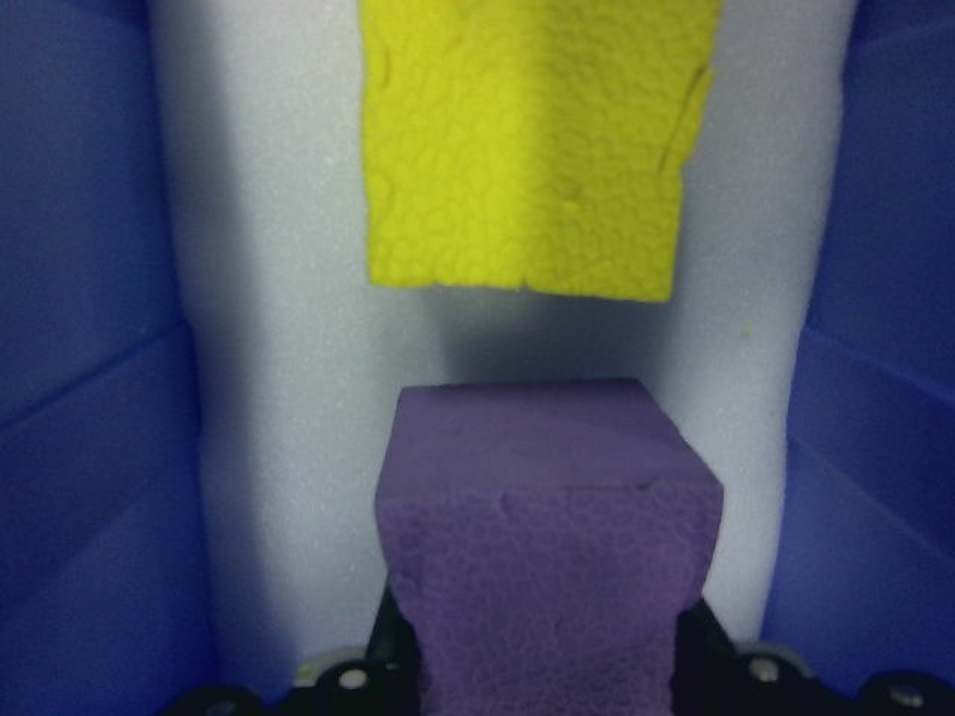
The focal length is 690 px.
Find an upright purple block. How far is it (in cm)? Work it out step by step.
Position in the image: (546, 536)
Opposite edges: (382, 548), (714, 548)
Span in the image = 714 - 382 = 332 px
Physical span ~ 6.0 cm
Depth = focal length * physical span / span in the image = 690 * 6.0 / 332 = 12.5 cm
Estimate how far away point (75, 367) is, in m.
0.151
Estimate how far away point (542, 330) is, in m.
0.203
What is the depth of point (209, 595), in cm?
22.4
